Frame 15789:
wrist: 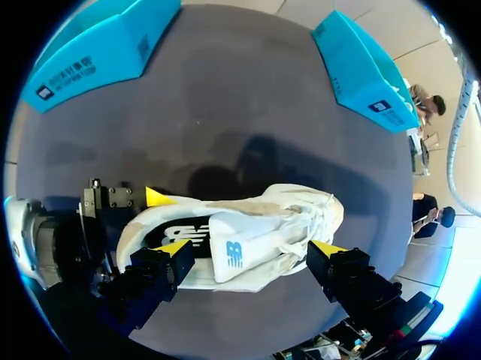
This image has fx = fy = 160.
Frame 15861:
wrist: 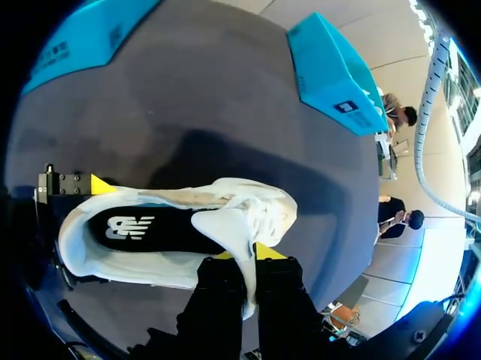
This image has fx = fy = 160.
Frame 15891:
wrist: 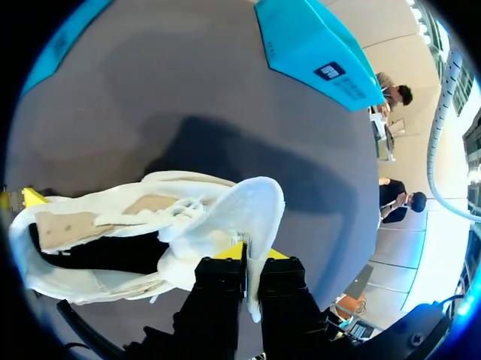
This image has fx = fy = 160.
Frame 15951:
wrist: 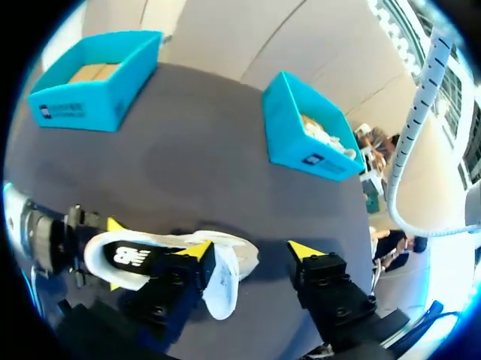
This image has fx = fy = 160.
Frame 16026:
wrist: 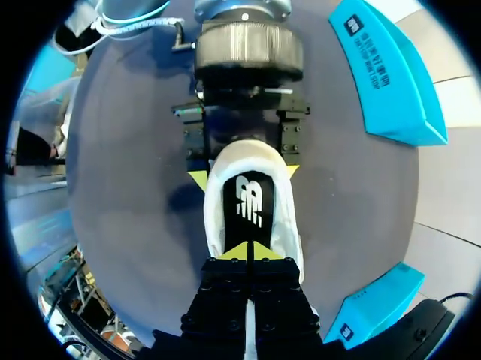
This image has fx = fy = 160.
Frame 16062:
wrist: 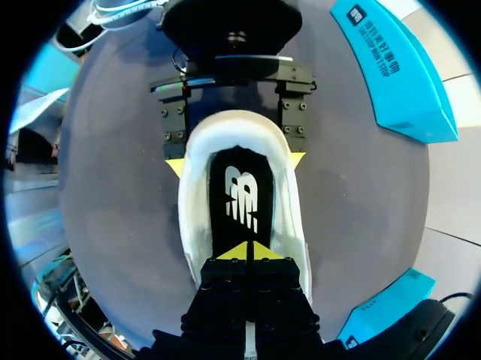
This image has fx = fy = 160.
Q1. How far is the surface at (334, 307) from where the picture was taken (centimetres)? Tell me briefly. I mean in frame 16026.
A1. Looks like 28.3cm.

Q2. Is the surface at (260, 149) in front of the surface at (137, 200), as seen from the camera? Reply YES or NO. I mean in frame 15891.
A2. NO

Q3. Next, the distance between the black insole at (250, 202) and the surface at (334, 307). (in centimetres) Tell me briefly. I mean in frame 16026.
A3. I get 40.1cm.

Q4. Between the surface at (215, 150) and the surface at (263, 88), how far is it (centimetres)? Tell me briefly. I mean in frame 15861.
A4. Somewhere around 16.5cm.

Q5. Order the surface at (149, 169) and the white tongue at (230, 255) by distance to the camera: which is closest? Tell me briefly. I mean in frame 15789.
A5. The white tongue at (230, 255) is in front.

